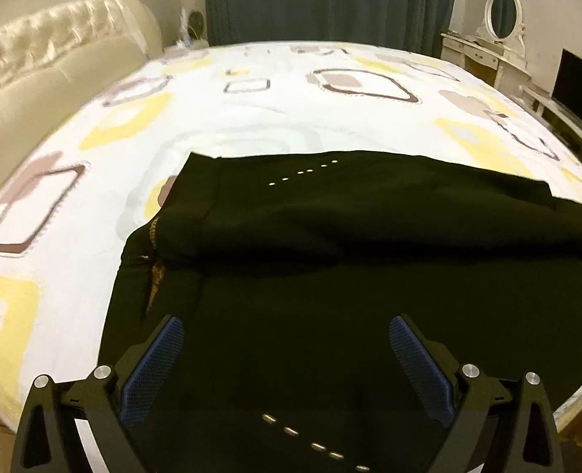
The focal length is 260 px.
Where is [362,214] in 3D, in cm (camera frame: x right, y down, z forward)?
(5.6, -1.7, 19.6)

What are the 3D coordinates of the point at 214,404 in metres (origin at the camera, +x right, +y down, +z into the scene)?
(-0.047, 0.103, 0.128)

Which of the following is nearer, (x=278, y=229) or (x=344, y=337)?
(x=344, y=337)

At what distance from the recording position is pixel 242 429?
11.8cm

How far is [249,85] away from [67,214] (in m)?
0.474

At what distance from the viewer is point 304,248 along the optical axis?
19.2cm

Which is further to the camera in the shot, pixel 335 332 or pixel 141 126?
pixel 141 126

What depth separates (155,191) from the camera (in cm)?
27.7

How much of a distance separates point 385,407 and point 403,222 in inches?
5.50

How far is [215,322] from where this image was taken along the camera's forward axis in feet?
0.545

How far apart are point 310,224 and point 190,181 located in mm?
152

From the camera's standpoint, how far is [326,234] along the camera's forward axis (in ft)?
0.635

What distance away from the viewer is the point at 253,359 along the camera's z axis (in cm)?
14.9

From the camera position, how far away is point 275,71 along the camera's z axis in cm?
61.9

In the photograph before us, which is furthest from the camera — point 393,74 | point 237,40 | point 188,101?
point 237,40

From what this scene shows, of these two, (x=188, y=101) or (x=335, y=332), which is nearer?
(x=335, y=332)

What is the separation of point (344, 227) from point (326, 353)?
0.306 ft

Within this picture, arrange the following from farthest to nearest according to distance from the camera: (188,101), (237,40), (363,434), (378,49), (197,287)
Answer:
(237,40), (378,49), (188,101), (197,287), (363,434)

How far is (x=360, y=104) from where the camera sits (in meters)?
0.442

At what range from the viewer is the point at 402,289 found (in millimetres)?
181

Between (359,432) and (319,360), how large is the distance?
54mm

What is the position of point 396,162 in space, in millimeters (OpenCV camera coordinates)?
(128, -90, 284)

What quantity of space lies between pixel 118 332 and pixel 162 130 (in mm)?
370
